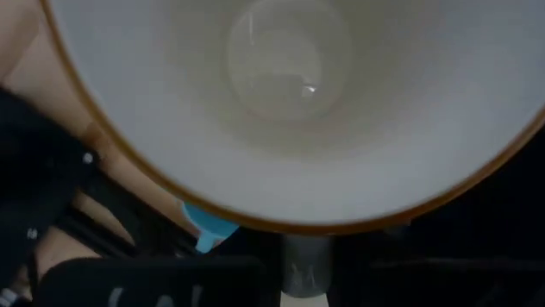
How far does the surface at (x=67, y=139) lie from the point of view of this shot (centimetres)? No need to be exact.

25

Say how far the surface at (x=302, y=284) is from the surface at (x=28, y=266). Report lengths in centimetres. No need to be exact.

34

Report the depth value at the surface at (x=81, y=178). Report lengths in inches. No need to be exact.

10

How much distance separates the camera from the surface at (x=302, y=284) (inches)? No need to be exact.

3

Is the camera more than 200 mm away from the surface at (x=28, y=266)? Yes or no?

Yes

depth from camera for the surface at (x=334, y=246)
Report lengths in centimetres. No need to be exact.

7

